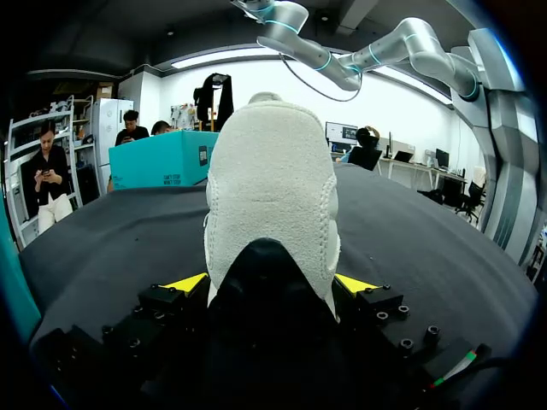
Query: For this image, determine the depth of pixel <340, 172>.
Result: approximately 642 millimetres
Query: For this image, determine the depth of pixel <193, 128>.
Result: approximately 2989 millimetres
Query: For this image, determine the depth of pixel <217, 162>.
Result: approximately 71 millimetres
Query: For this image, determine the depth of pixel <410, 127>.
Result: approximately 2656 millimetres
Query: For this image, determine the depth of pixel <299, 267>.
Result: approximately 67 millimetres
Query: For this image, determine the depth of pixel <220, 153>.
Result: approximately 70 millimetres
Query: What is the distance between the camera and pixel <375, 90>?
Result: approximately 2495 millimetres
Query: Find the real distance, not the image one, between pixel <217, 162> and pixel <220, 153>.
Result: approximately 4 millimetres
